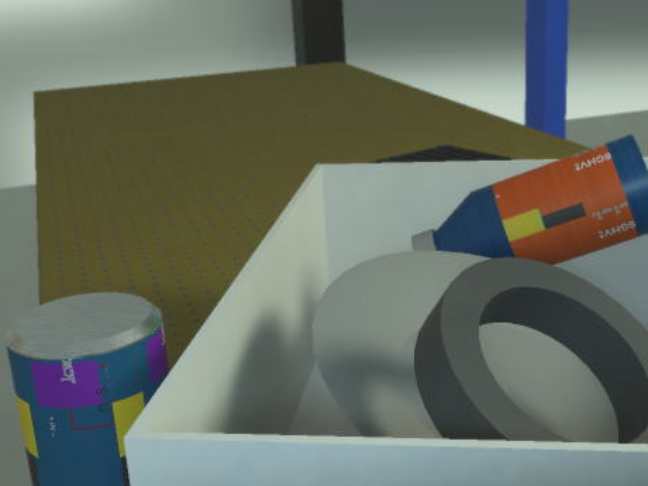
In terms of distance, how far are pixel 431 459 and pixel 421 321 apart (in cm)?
17.5

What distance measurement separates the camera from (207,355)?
0.386 metres

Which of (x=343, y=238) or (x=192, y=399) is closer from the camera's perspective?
(x=192, y=399)

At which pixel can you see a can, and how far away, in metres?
[85,420], 0.386 metres

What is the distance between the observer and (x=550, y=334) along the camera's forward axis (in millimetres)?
408

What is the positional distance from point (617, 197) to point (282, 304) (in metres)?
0.191

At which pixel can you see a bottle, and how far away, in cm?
(555,209), 51.3 cm

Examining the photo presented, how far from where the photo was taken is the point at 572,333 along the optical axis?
403mm

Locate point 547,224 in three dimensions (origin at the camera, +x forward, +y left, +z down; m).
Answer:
(0.515, -0.122, -0.010)

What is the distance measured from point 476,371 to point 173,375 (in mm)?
112

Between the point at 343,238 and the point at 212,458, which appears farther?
the point at 343,238

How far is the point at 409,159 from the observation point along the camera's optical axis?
111.1cm

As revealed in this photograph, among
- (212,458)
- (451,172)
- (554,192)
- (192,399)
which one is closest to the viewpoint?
(212,458)

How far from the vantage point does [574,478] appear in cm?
28.6

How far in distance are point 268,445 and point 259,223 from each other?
2.183 ft

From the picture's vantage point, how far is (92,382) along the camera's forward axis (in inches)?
15.03

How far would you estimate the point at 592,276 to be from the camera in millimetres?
653

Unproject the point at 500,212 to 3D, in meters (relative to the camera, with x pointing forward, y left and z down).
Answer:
(0.522, -0.098, -0.017)

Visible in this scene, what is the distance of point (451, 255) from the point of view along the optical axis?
50.3 centimetres
